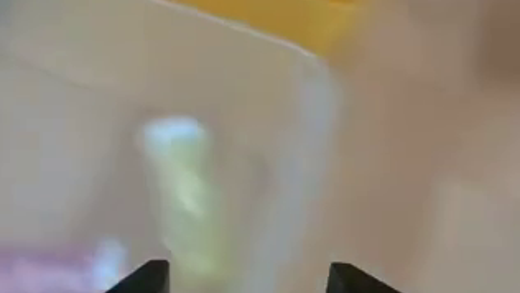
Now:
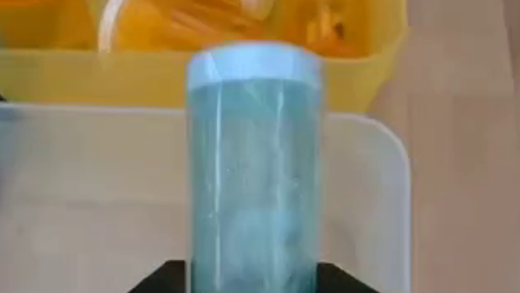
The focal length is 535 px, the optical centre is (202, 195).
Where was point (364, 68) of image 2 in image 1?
[328, 11]
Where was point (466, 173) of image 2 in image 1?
[395, 146]
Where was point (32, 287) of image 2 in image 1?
out of view
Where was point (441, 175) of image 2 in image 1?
[373, 141]
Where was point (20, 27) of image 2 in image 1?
out of view
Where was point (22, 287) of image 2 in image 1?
out of view
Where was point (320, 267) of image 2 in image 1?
on the gripper
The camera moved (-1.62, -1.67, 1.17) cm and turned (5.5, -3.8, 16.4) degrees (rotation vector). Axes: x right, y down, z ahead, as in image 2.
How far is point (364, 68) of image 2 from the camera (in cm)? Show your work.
Match in image 1: (328, 11)
Lens distortion: small
Without the rotation = (328, 11) rotated by (-5.5, 3.8, -16.4) degrees = (312, 32)
Parallax in x = 312 - 364 = -52 px
Pixels from centre = 312 - 202 = 110 px
Depth = (focal length * move right - pixels from centre * move ahead) / parallax = (535 * (-1.62) - 110 * 1.17) / (-52) = (-866.7 - 128.7) / (-52) = -995.4 / (-52) = 19.1 cm
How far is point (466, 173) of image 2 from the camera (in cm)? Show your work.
Match in image 1: (395, 146)
Lens distortion: small
Without the rotation = (395, 146) rotated by (-5.5, 3.8, -16.4) degrees = (419, 138)
Parallax in x = 419 - 466 = -47 px
Pixels from centre = 419 - 202 = 217 px
Depth = (focal length * move right - pixels from centre * move ahead) / parallax = (535 * (-1.62) - 217 * 1.17) / (-47) = (-866.7 - 253.89) / (-47) = -1120.59 / (-47) = 23.8 cm
